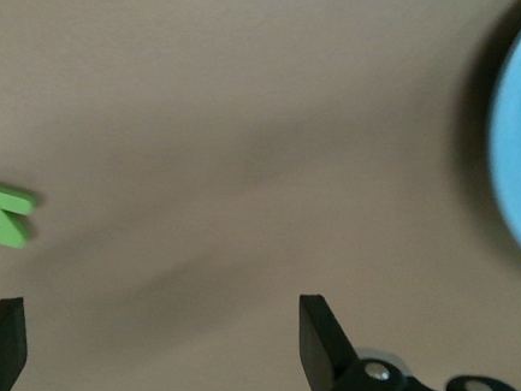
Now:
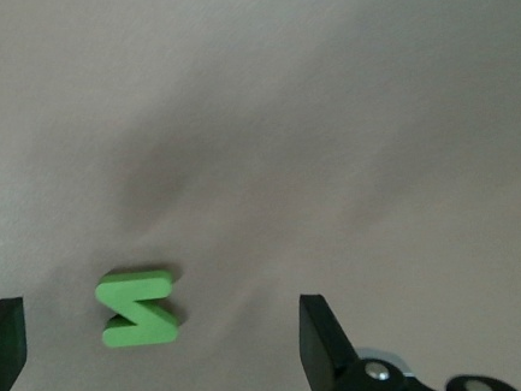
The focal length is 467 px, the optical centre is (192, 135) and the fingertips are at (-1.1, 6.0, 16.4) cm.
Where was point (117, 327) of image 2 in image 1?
out of view
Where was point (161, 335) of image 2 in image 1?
[12, 240]
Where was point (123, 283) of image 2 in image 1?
out of view
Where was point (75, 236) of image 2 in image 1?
out of view
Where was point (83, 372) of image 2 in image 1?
out of view
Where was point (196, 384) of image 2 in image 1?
[26, 285]
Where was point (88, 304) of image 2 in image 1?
out of view
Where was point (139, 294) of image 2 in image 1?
[6, 205]
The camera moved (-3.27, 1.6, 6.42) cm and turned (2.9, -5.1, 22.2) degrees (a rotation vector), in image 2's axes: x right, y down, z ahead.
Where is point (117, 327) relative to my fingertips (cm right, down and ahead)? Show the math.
Same point in image 1: out of view, so can't triangulate
Depth by eye ≈ 19.6 cm
Right of the camera = (x - centre x) · depth / focal length = (117 - 192) · 19.6 / 467 = -3.1 cm
Down from the camera = (y - centre y) · depth / focal length = (327 - 135) · 19.6 / 467 = 8.1 cm
From the fingertips = (right, down, depth) - fingertips = (-3.1, 8.1, 19.6) - (-1.1, 6.0, 16.4) = (-2.0, 2.1, 3.2) cm
Is that point where the fingertips would close? no
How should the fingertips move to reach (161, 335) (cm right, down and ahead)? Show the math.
Same point in image 1: (12, 240)
Lens distortion: small
Without the rotation = (12, 240) rotated by (-2.9, 5.1, -22.2) degrees = (111, 314)
Shift in x = 111 - 161 = -50 px
Pixels from centre = 111 - 192 = -81 px
Depth = (focal length · move right - pixels from centre · move ahead) / shift = (467 · (-3.27) - (-81) · 6.42) / (-50) = (-1527.09 - (-520.02)) / (-50) = -1007.07 / (-50) = 20.1 cm
Right of the camera = (x - centre x) · depth / focal length = (161 - 192) · 20.1 / 467 = -1.3 cm
Down from the camera = (y - centre y) · depth / focal length = (335 - 135) · 20.1 / 467 = 8.6 cm
From the fingertips = (right, down, depth) - fingertips = (-1.3, 8.6, 20.1) - (-1.1, 6.0, 16.4) = (-0.2, 2.6, 3.7) cm
Is that point where the fingertips would close? no
